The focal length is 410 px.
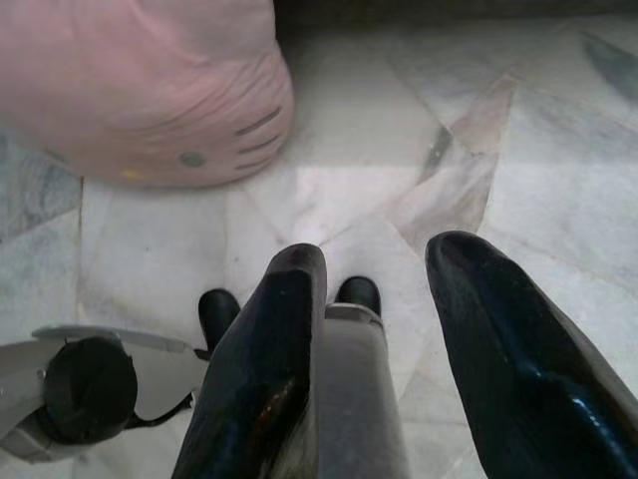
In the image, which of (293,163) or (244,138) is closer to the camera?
(244,138)

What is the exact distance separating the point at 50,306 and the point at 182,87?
0.50 meters

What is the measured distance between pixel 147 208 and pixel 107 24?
0.35 metres

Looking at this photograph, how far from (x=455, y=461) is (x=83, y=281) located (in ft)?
2.24

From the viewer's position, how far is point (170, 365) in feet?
1.46

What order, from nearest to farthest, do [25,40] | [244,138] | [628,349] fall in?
[25,40] < [244,138] < [628,349]

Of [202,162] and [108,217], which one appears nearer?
[202,162]

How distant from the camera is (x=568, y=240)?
639 mm

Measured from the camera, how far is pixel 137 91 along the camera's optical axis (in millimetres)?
432

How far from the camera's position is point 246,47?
0.42 metres

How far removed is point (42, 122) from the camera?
474mm

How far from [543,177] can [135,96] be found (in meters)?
0.60

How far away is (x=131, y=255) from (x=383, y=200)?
17.21 inches

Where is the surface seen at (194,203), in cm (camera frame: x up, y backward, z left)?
(5.2, -68.2, 20.8)

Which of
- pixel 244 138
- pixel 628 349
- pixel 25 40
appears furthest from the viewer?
pixel 628 349

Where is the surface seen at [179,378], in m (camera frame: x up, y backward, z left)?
(-0.169, -0.471, 0.162)

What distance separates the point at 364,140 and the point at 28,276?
630 millimetres

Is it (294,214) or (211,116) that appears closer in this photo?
(211,116)

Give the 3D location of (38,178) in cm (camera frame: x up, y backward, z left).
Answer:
(9.9, -71.1, 49.5)

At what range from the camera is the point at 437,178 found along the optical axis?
0.66 meters

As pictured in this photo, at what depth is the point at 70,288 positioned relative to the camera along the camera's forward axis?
69.8 cm

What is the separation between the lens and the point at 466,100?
0.66 meters

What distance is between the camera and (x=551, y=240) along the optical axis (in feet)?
2.10
